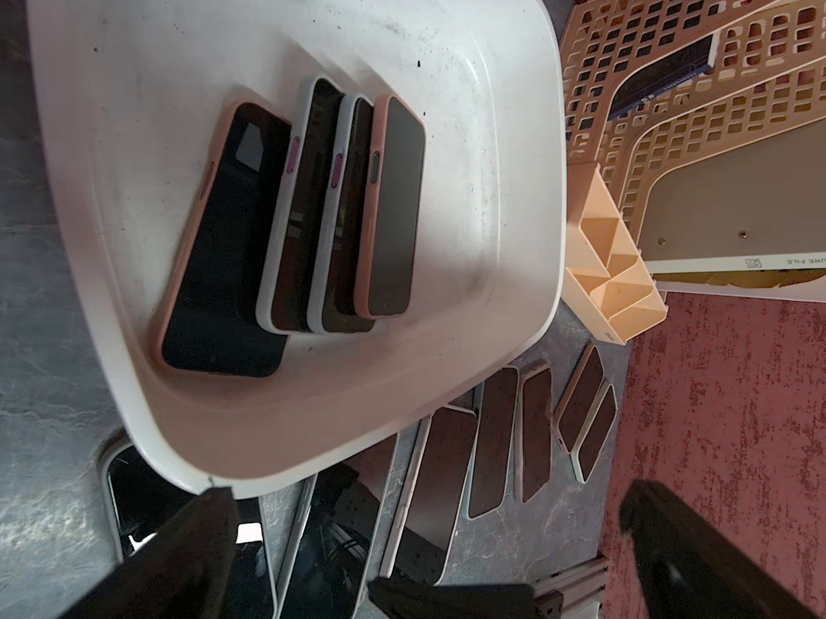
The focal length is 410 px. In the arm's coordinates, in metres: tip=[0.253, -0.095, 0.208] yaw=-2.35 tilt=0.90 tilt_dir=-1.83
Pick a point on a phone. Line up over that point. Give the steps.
Phone: pixel (398, 132)
Spot straight below the gripper: (180, 354)
Offset right in the image ≈ 0.140 m
Offset up in the image ≈ 0.130 m
Image right, in the arm's axes = (cos(yaw), sin(yaw)) = (cos(-2.35), sin(-2.35)) = (-0.703, -0.711)
Image up, in the arm's axes = (-sin(yaw), cos(yaw)) = (0.711, -0.703)
Move = offset right × image right + offset up × image up = 0.140 × (-0.703, -0.711) + 0.130 × (0.711, -0.703) = (-0.006, -0.191) m
Goal = tip + move = (0.253, -0.095) + (-0.006, -0.191) = (0.247, -0.286) m
Length of the move = √((-0.006)² + (-0.191)²) = 0.191 m
Already lined up (within 0.02 m)? 0.191 ≥ 0.02, so no
